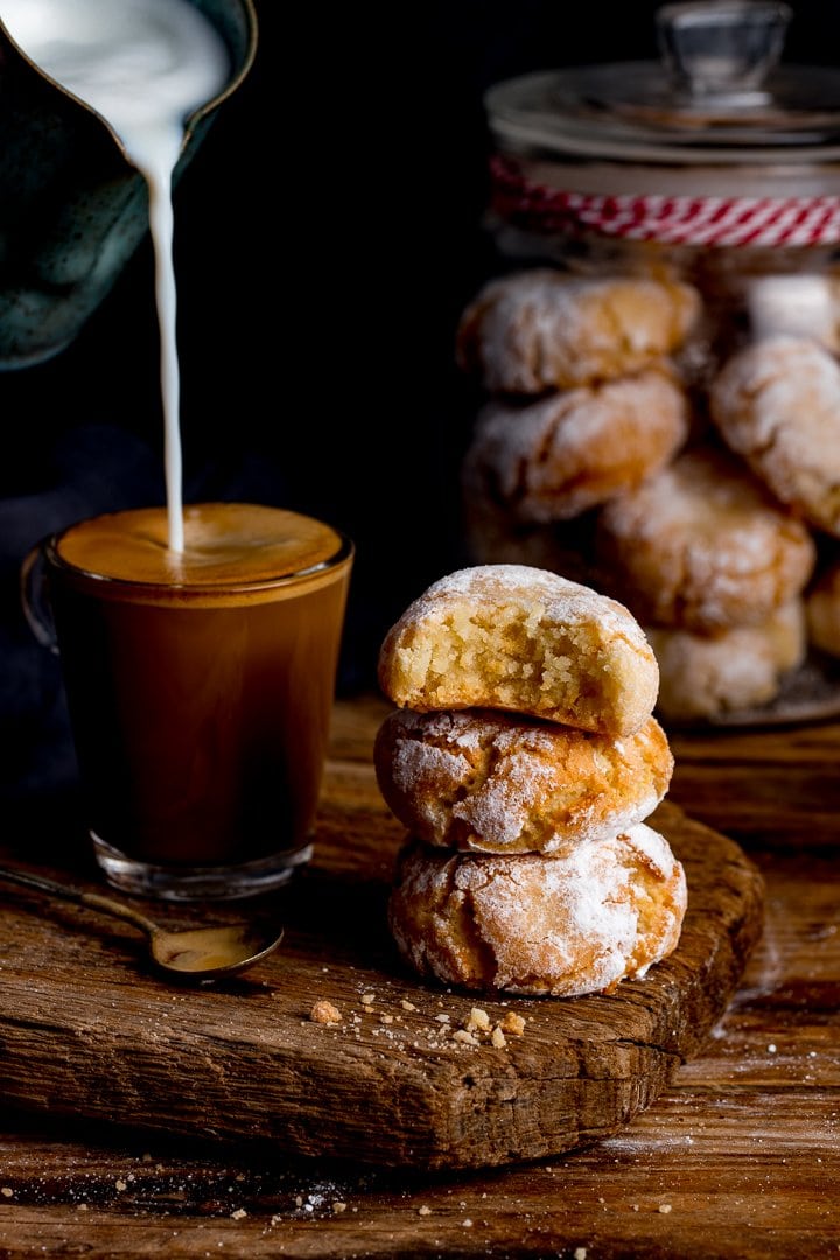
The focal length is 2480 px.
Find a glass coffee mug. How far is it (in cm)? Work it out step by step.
Position in the image: (198, 688)
Endpoints: (187, 510), (209, 896)
Size in the image = √((209 - 187)² + (896 - 510)²) = 387 px
Actual size ≈ 7.8 cm
Distance from the camera = focal length × actual size / size in the image = 2480 × 7.8 / 387 = 50.0 cm
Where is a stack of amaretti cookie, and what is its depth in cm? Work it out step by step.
Position in the image: (525, 786)
Endpoints: (495, 567), (552, 994)
Size in the image = √((552 - 495)² + (994 - 567)²) = 431 px
Actual size ≈ 7.9 cm
Distance from the camera = focal length × actual size / size in the image = 2480 × 7.9 / 431 = 45.5 cm
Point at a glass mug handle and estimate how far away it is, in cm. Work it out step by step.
Position in the image: (37, 597)
Endpoints: (32, 548), (54, 655)
Size in the image = √((54 - 32)² + (655 - 548)²) = 109 px
Actual size ≈ 2.4 cm
Distance from the camera = focal length × actual size / size in the image = 2480 × 2.4 / 109 = 54.6 cm
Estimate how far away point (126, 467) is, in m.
0.624
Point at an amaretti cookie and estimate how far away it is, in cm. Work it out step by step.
Position in the image: (539, 914)
Endpoints: (391, 924), (685, 907)
Size in the image = √((685 - 391)² + (924 - 907)²) = 294 px
Actual size ≈ 5.4 cm
Distance from the camera = focal length × actual size / size in the image = 2480 × 5.4 / 294 = 45.6 cm
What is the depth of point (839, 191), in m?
0.595
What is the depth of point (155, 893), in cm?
50.7
